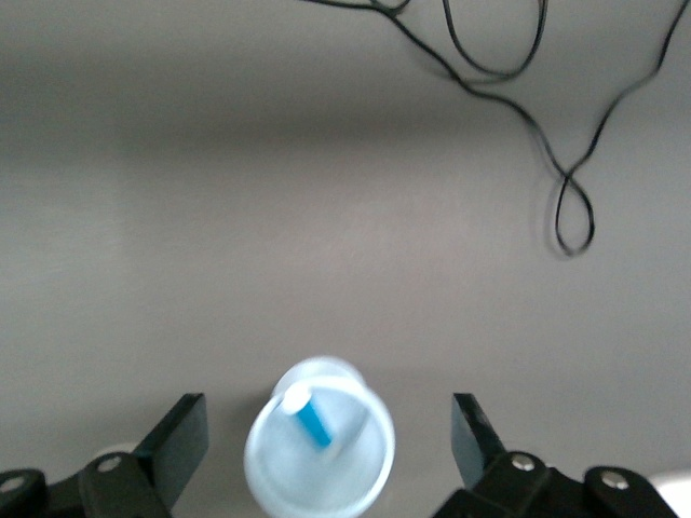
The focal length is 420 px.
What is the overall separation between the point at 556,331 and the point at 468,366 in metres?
0.09

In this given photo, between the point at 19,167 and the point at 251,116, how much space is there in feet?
0.63

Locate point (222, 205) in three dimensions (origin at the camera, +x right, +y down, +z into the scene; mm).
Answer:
(-107, -47, 357)

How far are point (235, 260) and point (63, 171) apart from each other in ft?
0.53

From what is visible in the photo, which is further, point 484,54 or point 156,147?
point 484,54

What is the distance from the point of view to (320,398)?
344 millimetres

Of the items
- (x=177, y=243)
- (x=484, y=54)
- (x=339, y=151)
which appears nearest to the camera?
(x=177, y=243)

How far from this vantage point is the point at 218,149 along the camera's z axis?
1.182 ft

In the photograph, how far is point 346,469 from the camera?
1.004 feet

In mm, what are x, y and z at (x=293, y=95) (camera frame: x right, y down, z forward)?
(-49, -147, 372)

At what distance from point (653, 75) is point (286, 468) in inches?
19.81

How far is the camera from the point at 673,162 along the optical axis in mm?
413

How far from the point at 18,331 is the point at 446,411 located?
0.36 m

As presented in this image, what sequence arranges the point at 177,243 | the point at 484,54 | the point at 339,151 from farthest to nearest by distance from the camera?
the point at 484,54 → the point at 339,151 → the point at 177,243

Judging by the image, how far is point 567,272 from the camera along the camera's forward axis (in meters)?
0.39

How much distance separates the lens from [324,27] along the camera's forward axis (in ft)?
1.25

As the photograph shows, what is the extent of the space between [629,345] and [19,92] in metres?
0.59

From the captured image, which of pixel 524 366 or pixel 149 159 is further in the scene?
pixel 524 366

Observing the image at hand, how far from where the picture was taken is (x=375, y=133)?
1.241ft

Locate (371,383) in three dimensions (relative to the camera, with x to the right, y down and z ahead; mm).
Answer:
(20, 106, 360)

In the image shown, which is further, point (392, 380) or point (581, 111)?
point (581, 111)

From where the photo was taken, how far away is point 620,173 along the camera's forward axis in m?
0.41

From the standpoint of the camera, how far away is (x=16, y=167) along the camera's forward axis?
1.114 feet
